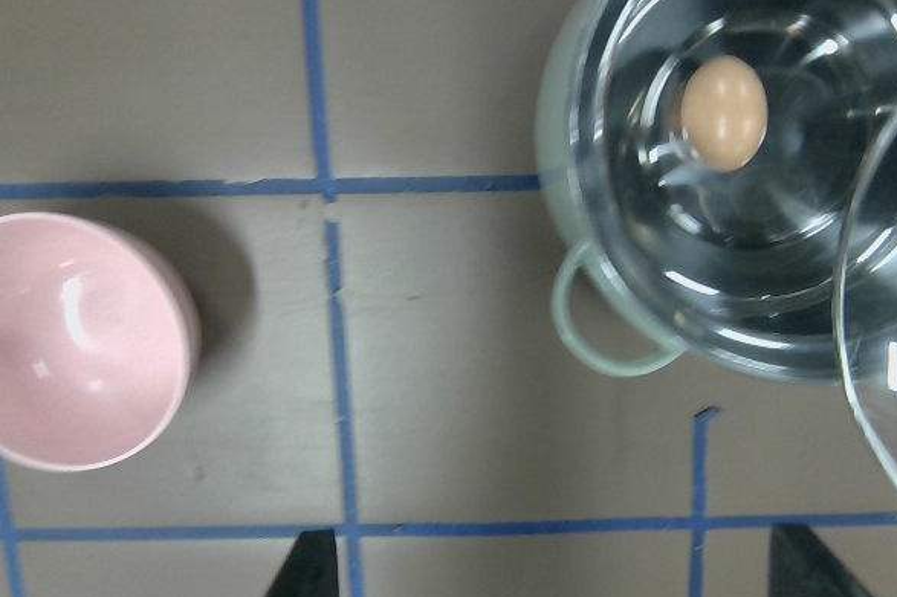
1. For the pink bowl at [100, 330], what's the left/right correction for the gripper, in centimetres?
left 26.5 centimetres
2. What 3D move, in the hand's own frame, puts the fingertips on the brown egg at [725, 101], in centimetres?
right 10.4 centimetres / up 13.2 centimetres / forward 20.9 centimetres
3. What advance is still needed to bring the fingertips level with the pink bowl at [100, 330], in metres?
approx. 0.295 metres
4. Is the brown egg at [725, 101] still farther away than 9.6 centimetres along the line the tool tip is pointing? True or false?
true
